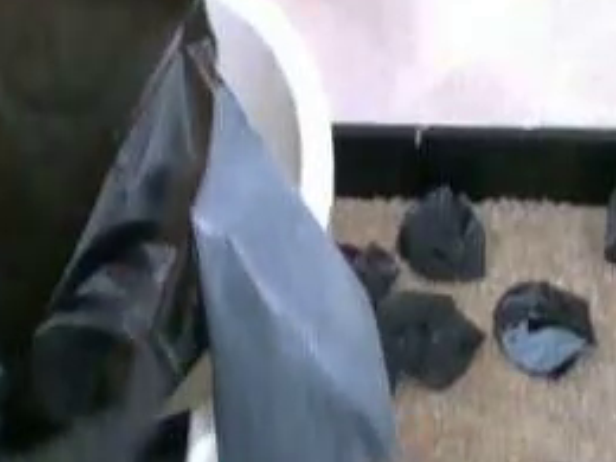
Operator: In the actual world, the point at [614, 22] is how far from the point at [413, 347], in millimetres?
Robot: It comes to 217 mm.
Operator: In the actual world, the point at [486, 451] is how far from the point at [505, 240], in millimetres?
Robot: It comes to 148 mm.
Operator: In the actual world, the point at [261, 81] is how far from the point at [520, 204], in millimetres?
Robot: It comes to 374 mm.
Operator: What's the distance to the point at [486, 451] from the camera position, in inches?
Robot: Depth: 19.8 in.
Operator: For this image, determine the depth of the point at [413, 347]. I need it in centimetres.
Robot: 54.7 cm, roughly.
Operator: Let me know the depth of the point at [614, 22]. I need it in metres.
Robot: The depth is 0.549 m.
